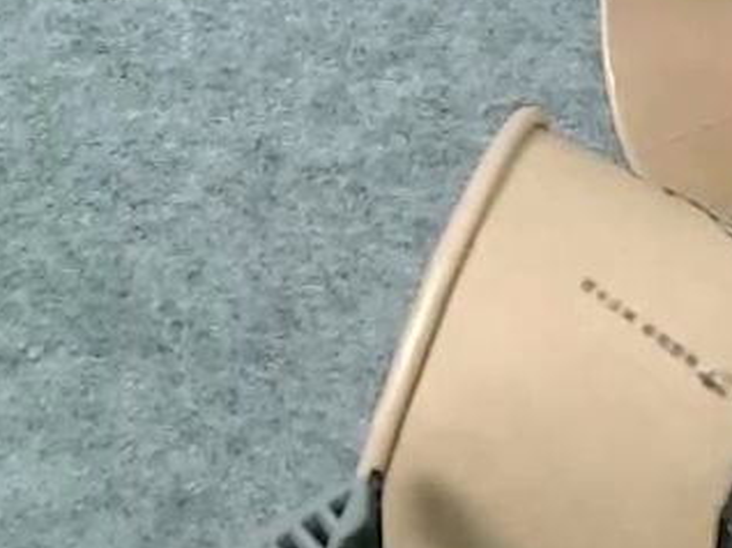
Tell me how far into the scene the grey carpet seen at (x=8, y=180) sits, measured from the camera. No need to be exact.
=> 9 in.
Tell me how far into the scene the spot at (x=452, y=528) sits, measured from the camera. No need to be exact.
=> 5 in.
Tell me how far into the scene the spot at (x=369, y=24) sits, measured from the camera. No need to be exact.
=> 10 in.
